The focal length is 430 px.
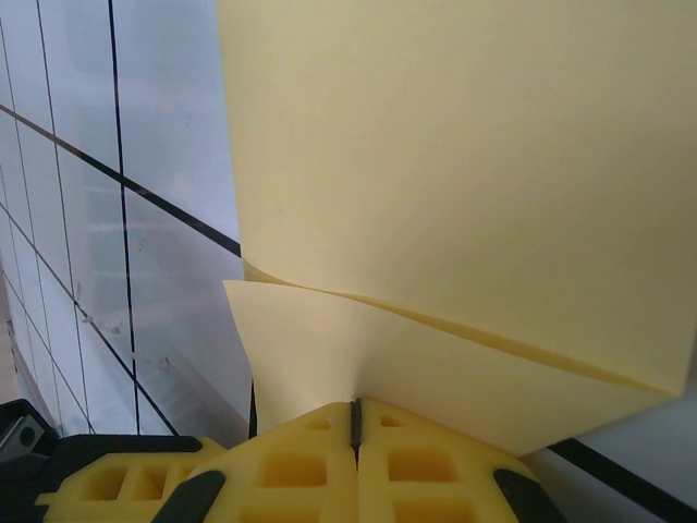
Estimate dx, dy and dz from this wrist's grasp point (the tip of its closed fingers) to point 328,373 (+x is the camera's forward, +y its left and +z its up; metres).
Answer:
(0.008, 0.007, 0.009)

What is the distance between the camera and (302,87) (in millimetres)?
90

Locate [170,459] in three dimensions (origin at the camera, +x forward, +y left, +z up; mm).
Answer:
(122, 51, -55)

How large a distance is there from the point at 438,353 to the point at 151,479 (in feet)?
0.304

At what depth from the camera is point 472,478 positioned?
6.1cm

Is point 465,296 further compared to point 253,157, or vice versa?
point 253,157

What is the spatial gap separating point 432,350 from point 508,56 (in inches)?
1.92

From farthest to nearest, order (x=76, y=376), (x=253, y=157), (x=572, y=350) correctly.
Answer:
(x=76, y=376)
(x=253, y=157)
(x=572, y=350)

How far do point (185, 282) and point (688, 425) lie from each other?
0.455 ft

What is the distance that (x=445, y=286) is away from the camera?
7.4cm

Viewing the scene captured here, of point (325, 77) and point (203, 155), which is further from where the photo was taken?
point (203, 155)

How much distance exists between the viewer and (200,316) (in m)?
0.146

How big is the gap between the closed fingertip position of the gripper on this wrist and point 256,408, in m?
0.049

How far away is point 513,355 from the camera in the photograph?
2.65 inches

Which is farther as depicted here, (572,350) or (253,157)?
(253,157)

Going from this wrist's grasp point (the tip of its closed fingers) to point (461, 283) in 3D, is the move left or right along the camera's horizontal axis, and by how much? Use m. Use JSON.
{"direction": "right", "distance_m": 0.017}

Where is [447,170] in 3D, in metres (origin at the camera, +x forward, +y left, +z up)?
(0.070, -0.016, 0.015)

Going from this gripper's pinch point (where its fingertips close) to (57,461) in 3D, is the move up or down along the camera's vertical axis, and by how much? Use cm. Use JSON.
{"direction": "down", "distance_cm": 1.9}

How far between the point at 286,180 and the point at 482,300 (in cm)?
5.3

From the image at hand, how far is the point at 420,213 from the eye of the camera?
0.246ft

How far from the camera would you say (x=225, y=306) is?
5.20 inches

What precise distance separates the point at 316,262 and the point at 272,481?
0.148 ft

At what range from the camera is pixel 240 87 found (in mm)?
105

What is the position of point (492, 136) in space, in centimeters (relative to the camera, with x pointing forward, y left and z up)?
(6.3, -2.1, 1.9)

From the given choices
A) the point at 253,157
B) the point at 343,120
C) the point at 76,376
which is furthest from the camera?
the point at 76,376

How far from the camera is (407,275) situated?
7.9cm

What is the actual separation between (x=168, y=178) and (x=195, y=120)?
0.028 metres
